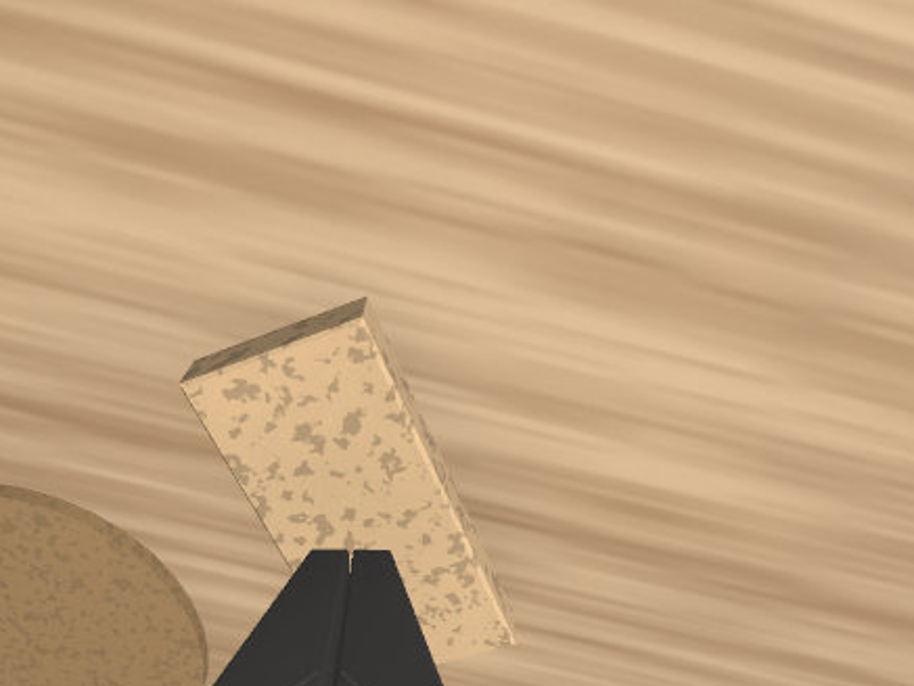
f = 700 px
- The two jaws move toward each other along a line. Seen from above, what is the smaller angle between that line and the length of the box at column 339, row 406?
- ~67 deg
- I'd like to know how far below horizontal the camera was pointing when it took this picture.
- ~64 deg
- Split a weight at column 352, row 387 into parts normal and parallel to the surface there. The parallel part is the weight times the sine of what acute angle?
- ~0 deg
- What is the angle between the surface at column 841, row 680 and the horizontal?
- ~0 deg
